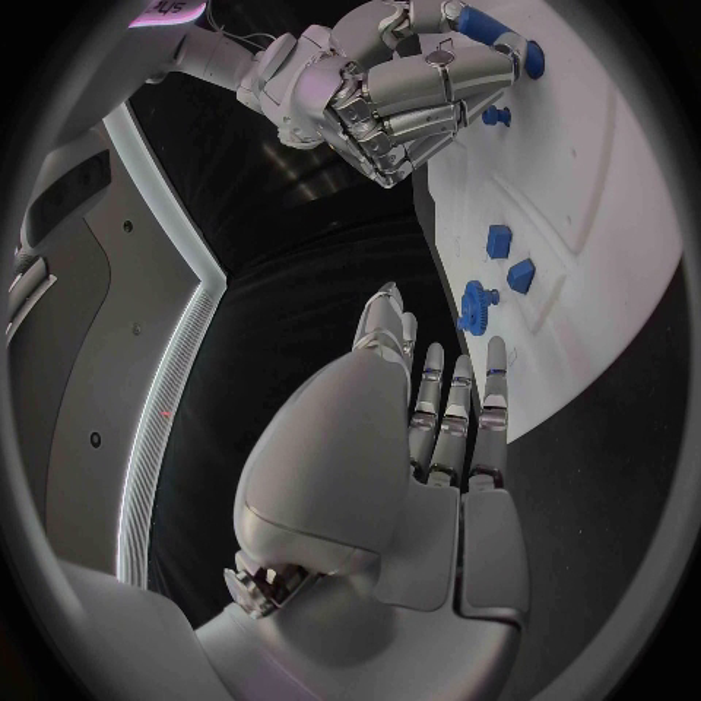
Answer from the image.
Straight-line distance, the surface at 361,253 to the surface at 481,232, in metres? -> 0.940
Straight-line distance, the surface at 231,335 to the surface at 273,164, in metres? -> 0.890
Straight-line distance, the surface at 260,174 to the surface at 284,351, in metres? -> 0.908
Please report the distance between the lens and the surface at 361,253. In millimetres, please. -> 1050
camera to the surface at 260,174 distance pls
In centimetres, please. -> 96.0
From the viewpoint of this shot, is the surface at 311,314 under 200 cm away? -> Yes.
